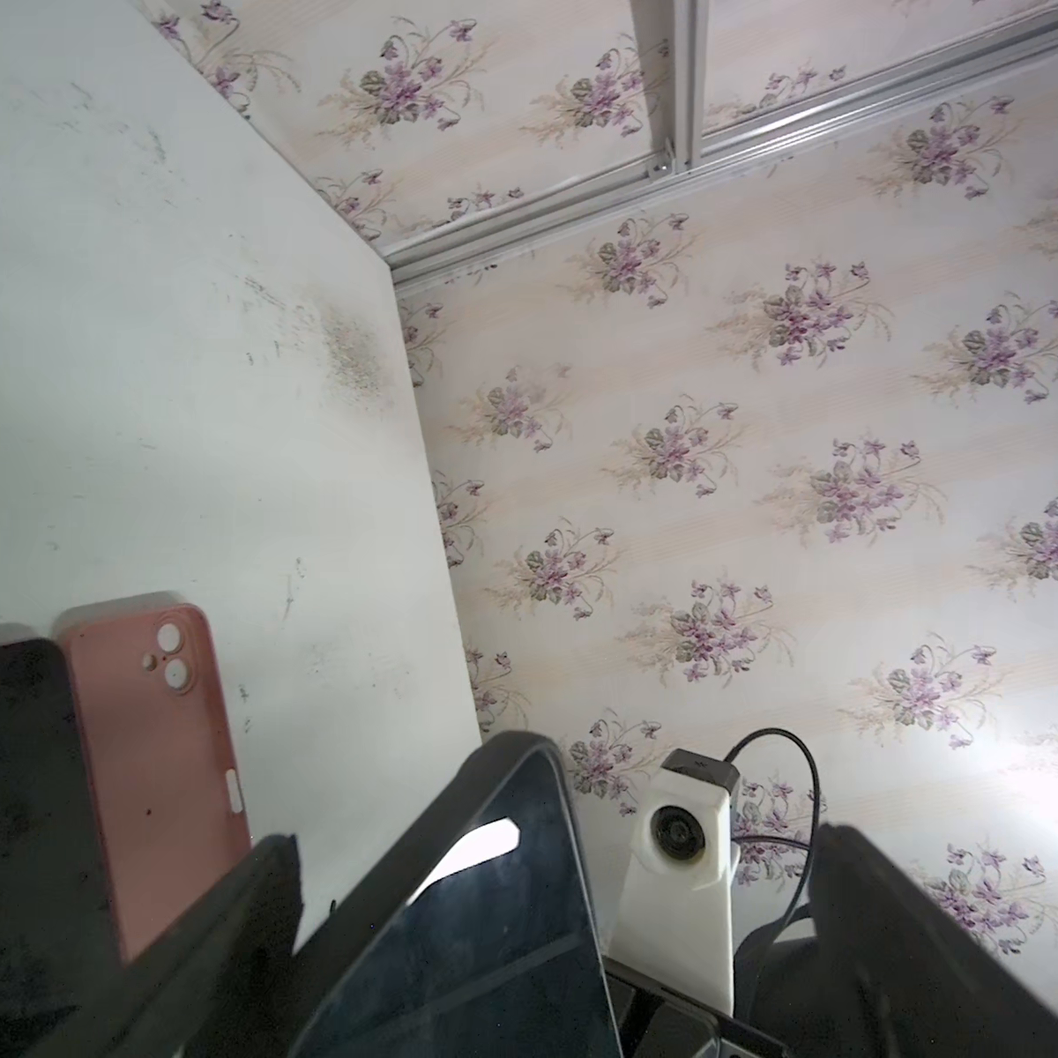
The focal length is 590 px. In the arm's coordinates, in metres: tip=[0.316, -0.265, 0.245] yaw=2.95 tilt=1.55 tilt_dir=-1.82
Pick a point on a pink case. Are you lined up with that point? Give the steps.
Pink case: at (148, 761)
Where the gripper would land if lowered vertically: (478, 876)
Gap right in the picture ≈ 0.070 m, after correcting for the viewing angle (in raw pixels, the point is left of the landing spot)
Gap up in the picture ≈ 0.132 m
Picture right, in the arm's axes = (cos(yaw), sin(yaw)) = (cos(2.95), sin(2.95)) = (-0.982, 0.190)
Picture up, in the arm's axes = (-sin(yaw), cos(yaw)) = (-0.190, -0.982)
Move = gap right × picture right + gap up × picture up = 0.070 × (-0.982, 0.190) + 0.132 × (-0.190, -0.982) = (-0.094, -0.116) m
Target = tip + move = (0.316, -0.265) + (-0.094, -0.116) = (0.222, -0.381) m
Distance to move = √((-0.094)² + (-0.116)²) = 0.149 m
Lined up (within 0.02 m)? 0.149 ≥ 0.02, so no
